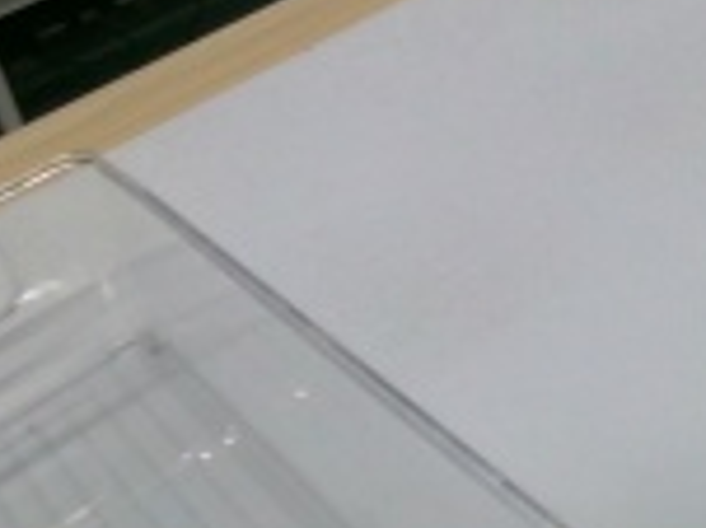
**is the surface at (231, 324) more distant from the lens than the surface at (465, 58)
1. Yes
2. No**
2

**If you measured straight from the surface at (404, 516) to the surface at (231, 324) with a ruler, what would you get?
1. 11.3 cm
2. 7.1 cm
3. 17.8 cm**
2

**Is the surface at (226, 133) less than 80 cm away from where the picture was taken?
1. No
2. Yes**
2

**I want to know how far the surface at (175, 427) is from the camera.
1. 32.2 cm
2. 19.2 cm**
1

**distance camera the surface at (81, 123)
1. 27.5 cm
2. 100.0 cm
3. 52.4 cm**
3

**Work out how far the surface at (404, 516) is from the camera's viewpoint.
1. 28.3 cm
2. 41.0 cm**
1

**what depth is the surface at (49, 184) at
1. 31.1 cm
2. 64.2 cm**
1

**How far from the surface at (81, 123) is the surface at (226, 133)?
1. 11.1 cm
2. 19.2 cm**
1

